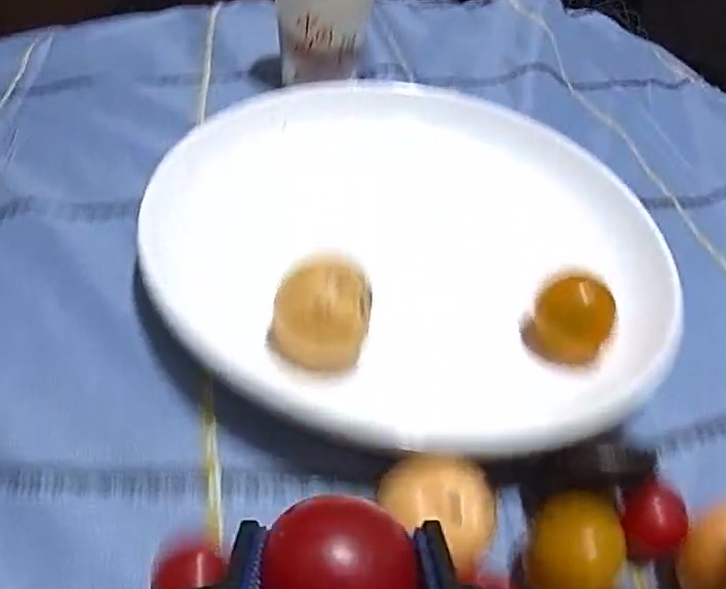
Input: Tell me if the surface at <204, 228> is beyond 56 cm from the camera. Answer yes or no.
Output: No.
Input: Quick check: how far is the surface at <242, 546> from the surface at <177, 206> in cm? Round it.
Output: 22 cm.
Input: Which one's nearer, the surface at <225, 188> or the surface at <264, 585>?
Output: The surface at <264, 585>.
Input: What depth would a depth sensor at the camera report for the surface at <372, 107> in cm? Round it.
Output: 38 cm.
